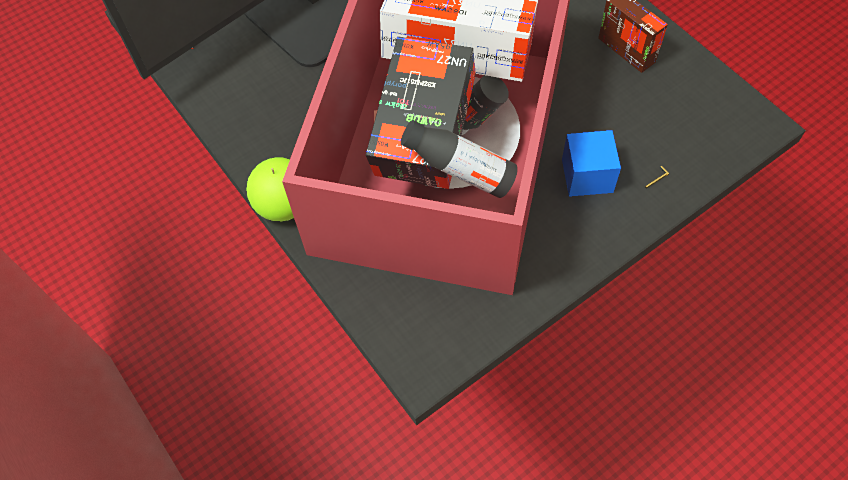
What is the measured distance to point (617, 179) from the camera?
3.461ft

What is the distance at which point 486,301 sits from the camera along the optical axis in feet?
3.335

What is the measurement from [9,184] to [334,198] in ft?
5.394

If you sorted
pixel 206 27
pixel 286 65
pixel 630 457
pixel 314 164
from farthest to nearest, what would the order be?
1. pixel 630 457
2. pixel 286 65
3. pixel 206 27
4. pixel 314 164

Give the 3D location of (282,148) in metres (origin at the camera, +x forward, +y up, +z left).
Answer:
(1.134, 0.123, 0.190)

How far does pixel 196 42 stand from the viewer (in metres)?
1.115

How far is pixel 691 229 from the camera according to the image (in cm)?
208.6

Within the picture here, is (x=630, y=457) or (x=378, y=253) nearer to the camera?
(x=378, y=253)

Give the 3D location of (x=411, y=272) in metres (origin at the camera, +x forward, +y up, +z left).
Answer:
(1.029, -0.040, 0.015)

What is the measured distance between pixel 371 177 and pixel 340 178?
0.041 metres

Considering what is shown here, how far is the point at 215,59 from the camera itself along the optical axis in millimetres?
1212

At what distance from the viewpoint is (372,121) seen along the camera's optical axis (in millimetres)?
1146

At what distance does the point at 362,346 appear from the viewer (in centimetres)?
99.4

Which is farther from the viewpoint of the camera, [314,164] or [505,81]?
[505,81]

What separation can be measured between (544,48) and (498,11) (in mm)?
173

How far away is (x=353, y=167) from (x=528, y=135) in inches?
9.31

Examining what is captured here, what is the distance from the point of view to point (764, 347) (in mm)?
1934
